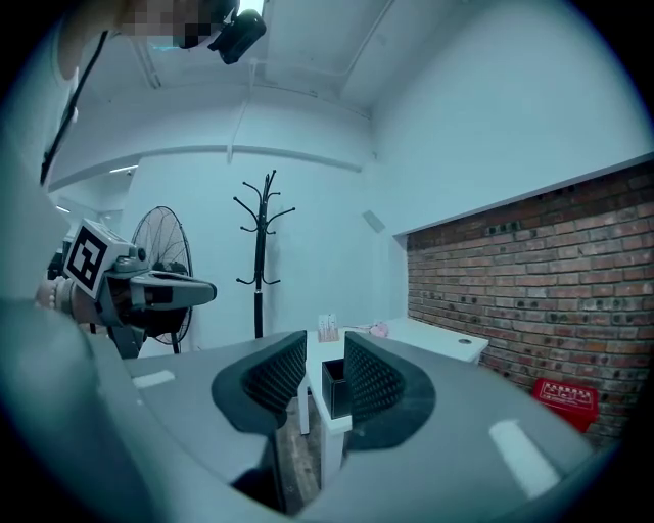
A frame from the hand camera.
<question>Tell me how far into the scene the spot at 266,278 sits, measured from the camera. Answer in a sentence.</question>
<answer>It's 41.4 inches away.</answer>
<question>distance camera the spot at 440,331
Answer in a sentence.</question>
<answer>The camera is 26.5 inches from the spot at 440,331.</answer>
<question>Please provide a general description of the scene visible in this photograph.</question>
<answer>The photograph shows an indoor room viewed through a wide-angle lens, with two gripper fingers in the foreground. Pale walls surround a white table, and a rack and a fan stand towards the back. A section of exposed masonry and a bright container are visible on the right, while part of a person and a second handheld device appear on the left.</answer>
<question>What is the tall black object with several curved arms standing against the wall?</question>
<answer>It is a coat rack.</answer>
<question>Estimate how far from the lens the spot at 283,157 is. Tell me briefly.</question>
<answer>45.1 inches.</answer>
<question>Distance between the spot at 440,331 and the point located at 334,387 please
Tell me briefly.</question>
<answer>Around 29.2 inches.</answer>
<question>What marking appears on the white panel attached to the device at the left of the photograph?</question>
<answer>The panel bears a black-and-white square fiducial marker.</answer>
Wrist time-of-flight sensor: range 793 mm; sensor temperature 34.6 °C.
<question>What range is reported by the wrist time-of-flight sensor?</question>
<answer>793 mm</answer>
